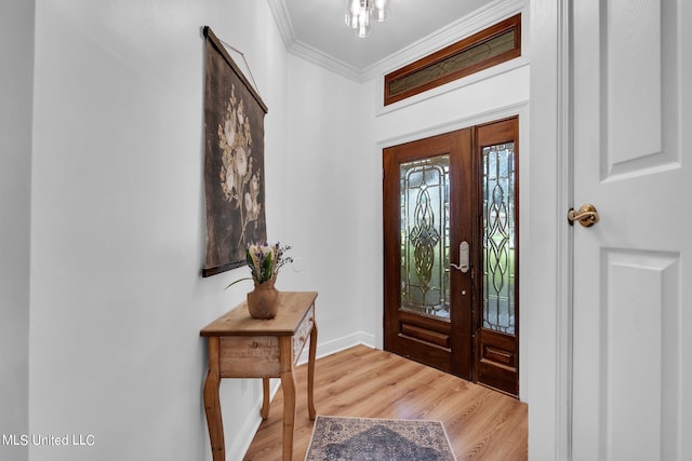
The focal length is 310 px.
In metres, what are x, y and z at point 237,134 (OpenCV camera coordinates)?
(-0.53, -0.47, 1.52)

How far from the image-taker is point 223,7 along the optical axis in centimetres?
144

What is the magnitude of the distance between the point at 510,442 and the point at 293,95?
2877 millimetres

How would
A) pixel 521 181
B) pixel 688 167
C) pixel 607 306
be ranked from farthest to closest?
pixel 521 181 > pixel 607 306 > pixel 688 167

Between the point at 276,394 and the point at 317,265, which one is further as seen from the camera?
the point at 317,265

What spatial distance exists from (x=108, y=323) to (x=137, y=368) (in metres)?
0.19

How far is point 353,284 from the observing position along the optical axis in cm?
310

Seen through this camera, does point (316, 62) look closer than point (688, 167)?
No

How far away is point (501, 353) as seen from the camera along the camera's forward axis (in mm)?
2217

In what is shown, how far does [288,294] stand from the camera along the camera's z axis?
73.0 inches

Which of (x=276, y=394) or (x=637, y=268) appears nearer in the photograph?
(x=637, y=268)

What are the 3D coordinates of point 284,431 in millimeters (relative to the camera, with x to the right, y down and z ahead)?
(-249, 820, 1263)

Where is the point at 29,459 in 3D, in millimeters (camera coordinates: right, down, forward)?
(-556, 403, 544)

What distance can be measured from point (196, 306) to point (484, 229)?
1998mm

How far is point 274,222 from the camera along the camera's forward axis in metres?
2.26

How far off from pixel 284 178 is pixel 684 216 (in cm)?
232

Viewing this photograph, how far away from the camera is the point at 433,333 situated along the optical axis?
2635 millimetres

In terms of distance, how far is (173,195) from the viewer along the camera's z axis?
104cm

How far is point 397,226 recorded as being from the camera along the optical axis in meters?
2.90

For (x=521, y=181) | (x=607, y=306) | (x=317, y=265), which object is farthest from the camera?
(x=317, y=265)

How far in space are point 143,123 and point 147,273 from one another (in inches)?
16.9

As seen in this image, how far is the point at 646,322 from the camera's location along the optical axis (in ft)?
2.35

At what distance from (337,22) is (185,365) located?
8.29 feet
